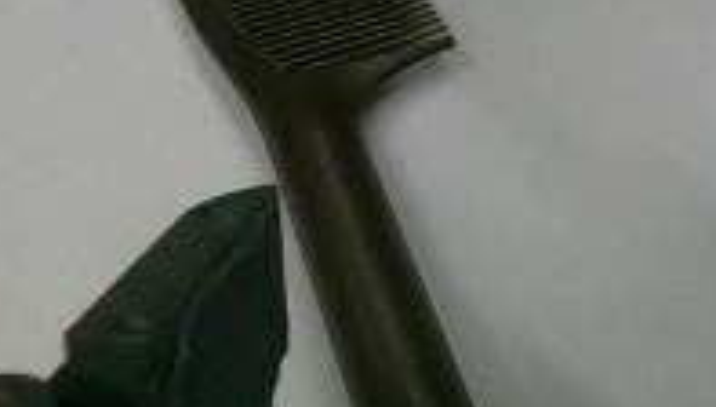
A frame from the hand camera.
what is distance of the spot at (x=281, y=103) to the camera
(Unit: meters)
Somewhere near 0.164 m.
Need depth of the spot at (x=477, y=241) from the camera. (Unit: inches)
Maybe 6.1 in.
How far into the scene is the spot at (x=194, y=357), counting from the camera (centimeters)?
The spot at (x=194, y=357) sits about 7.2 cm away.
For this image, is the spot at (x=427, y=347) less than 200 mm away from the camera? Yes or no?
yes
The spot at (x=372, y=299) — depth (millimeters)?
138 mm from the camera.
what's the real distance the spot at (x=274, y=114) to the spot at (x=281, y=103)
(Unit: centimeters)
They're about 0.3 cm apart.
